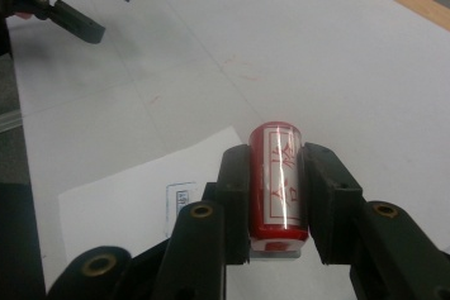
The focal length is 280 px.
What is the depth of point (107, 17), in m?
0.36
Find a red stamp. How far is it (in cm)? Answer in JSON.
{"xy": [275, 184], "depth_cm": 9.1}
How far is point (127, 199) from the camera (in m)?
0.21
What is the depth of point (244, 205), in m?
0.08
